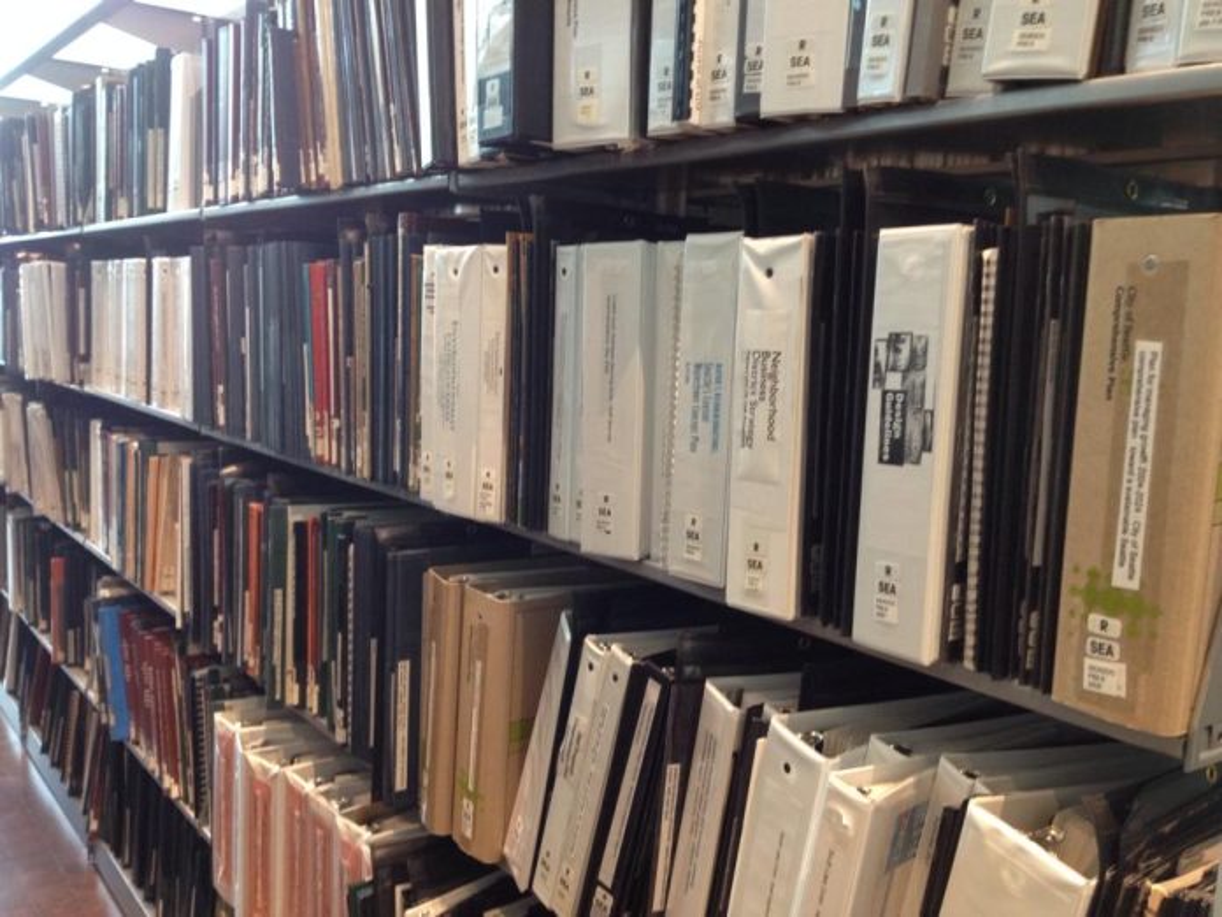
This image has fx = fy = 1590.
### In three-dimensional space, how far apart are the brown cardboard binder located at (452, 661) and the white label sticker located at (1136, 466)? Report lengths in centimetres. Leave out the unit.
77.8

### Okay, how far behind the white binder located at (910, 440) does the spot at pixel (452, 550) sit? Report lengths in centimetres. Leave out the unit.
58.9

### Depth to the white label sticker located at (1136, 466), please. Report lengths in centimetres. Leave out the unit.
98.9

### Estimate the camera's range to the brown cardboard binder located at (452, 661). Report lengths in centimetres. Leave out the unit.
156.8

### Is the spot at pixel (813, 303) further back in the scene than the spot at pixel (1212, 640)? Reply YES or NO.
YES.

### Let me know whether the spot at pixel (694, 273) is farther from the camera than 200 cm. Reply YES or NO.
NO.

